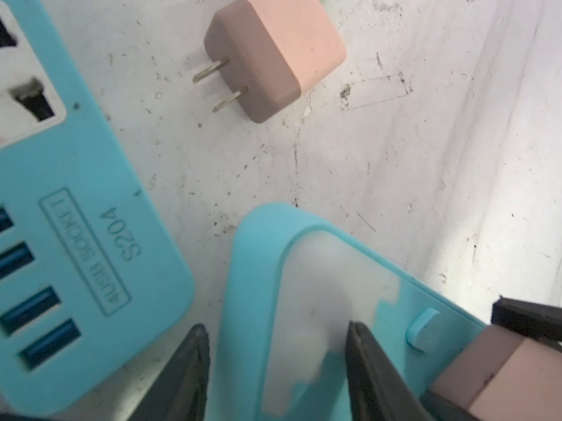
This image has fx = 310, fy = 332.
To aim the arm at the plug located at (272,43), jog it 0.1 centimeters left and 7.4 centimeters up.
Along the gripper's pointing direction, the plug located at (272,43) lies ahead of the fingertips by 6.3 centimeters.
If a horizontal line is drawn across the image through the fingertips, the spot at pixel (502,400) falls below it.
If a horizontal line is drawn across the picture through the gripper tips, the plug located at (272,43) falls above it.
